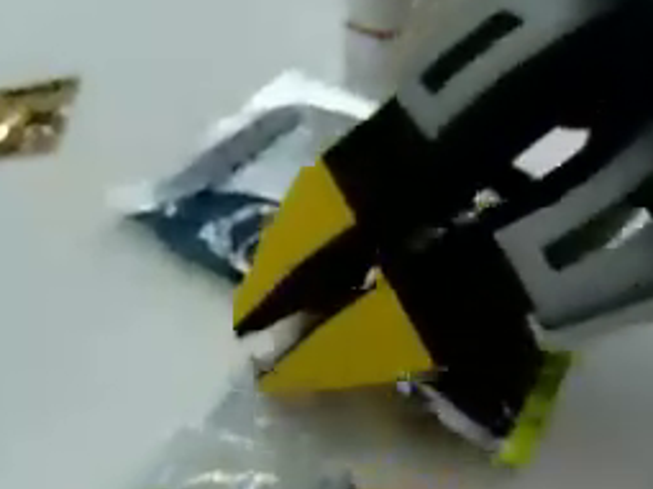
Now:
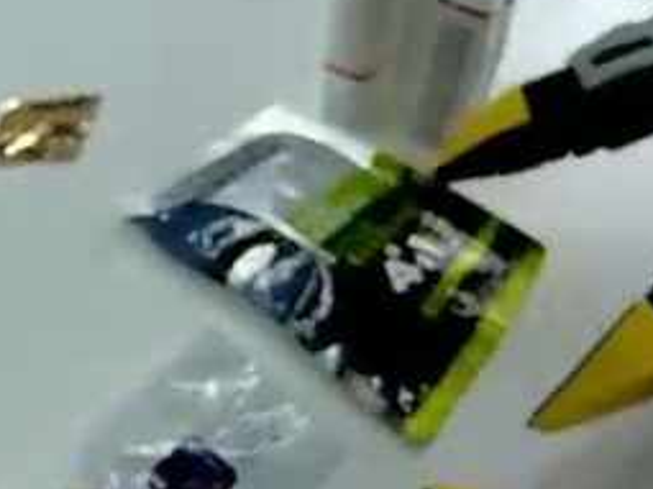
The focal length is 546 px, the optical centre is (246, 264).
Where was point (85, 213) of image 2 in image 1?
[73, 212]
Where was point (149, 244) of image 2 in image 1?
[155, 243]
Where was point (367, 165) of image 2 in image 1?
hidden
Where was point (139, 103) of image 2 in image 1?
[125, 82]
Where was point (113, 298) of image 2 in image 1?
[119, 319]
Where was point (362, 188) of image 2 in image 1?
hidden
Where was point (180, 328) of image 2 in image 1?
[209, 353]
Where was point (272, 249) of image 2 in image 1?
hidden
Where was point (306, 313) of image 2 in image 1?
hidden
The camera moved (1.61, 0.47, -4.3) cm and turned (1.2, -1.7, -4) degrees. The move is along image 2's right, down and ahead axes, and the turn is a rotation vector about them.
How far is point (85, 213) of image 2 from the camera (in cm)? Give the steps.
Same point in image 1: (73, 212)
Lens distortion: small
Without the rotation = (73, 212) rotated by (-1.2, 1.7, 4) degrees = (95, 213)
Shift in x = 95 − 85 = 10 px
Pixels from centre = 95 − 246 = -151 px
Depth = (focal length × move right − pixels from centre × move ahead) ÷ shift = (546 × 1.61 − (-151) × (-4.3)) ÷ 10 = (879.06 − 649.3) ÷ 10 = 229.76 ÷ 10 = 23.0 cm
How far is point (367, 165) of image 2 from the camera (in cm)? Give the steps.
Same point in image 1: hidden, so can't triangulate
Depth ≈ 25.6 cm
